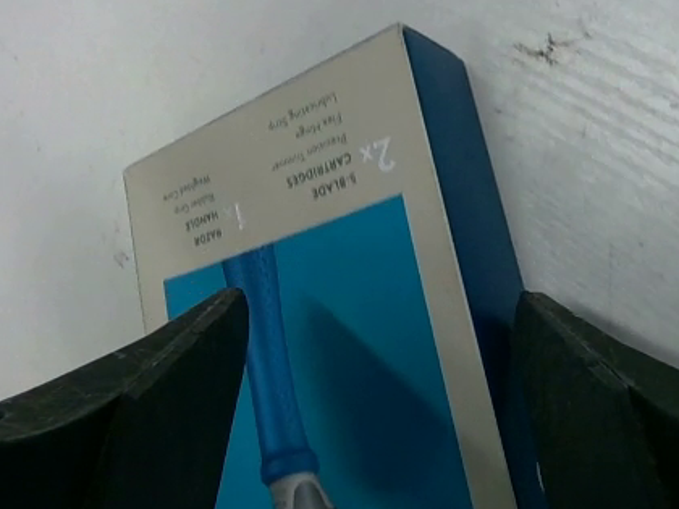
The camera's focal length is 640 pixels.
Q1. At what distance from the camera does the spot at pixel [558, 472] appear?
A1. 0.112 m

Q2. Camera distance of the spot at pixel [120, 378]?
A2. 0.094 m

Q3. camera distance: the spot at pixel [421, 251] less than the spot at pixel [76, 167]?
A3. Yes

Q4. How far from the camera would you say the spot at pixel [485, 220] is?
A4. 0.159 m

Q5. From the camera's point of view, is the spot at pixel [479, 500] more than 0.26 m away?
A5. No

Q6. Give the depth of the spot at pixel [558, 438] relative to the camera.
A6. 0.111 m

